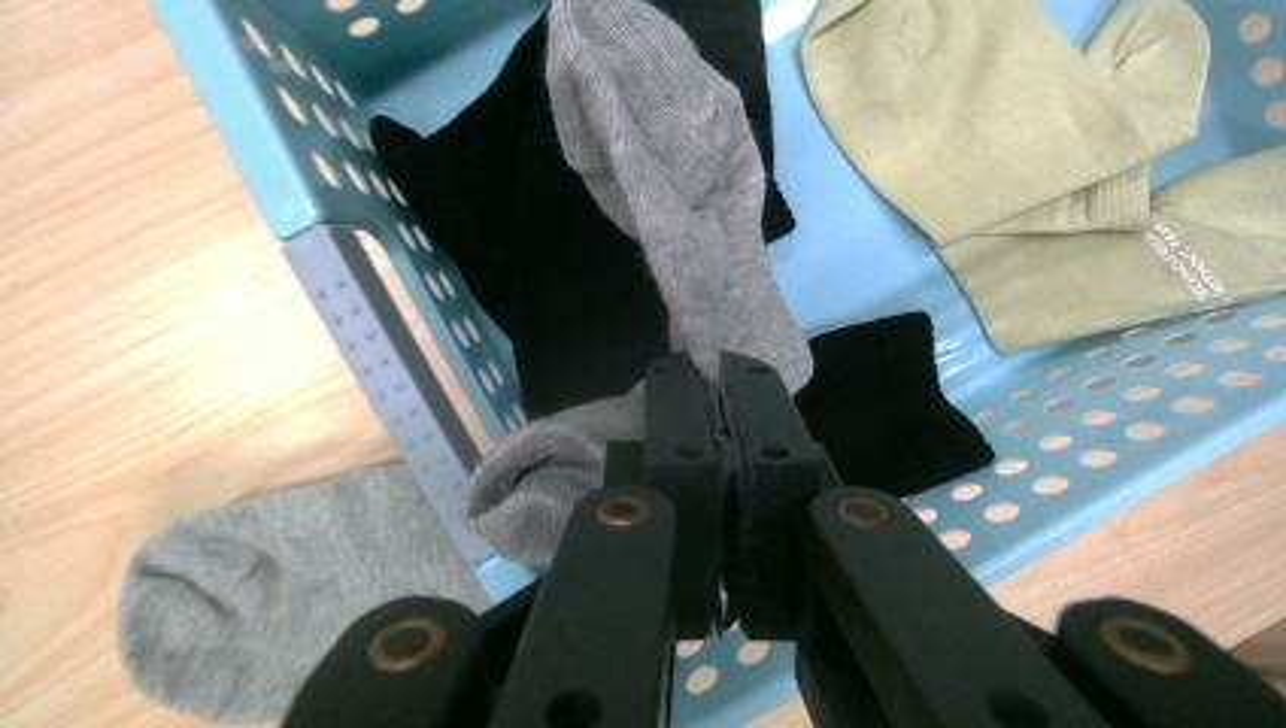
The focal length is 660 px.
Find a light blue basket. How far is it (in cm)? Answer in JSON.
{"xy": [1105, 414], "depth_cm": 19.0}
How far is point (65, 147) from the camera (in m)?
0.197
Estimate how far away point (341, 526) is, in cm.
20.7
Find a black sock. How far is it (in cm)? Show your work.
Pixel: (899, 438)
Opposite edges: (848, 330), (924, 488)
Apparent size = √((924 − 848)² + (488 − 330)²) = 175 px
Real size ≈ 5.9 cm
Depth = focal length × real size / apparent size = 660 × 5.9 / 175 = 22.3 cm
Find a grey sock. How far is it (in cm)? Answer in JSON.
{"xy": [253, 583], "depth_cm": 21.0}
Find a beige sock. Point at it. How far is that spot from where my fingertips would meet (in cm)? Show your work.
Where the fingertips would meet: at (699, 408), depth ≈ 11.4 cm
Beige sock: at (1002, 128), depth ≈ 21.8 cm
Ahead = object depth − fingertip depth = 21.8 − 11.4 = 10.4 cm
Right of the fingertips ≈ 11.0 cm
Down from the fingertips ≈ -8.6 cm
Straight-line distance = √(ahead² + right² + down²) = √(10.4² + 11.0² + (-8.6)²) = 17.4 cm
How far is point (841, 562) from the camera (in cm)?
6.4
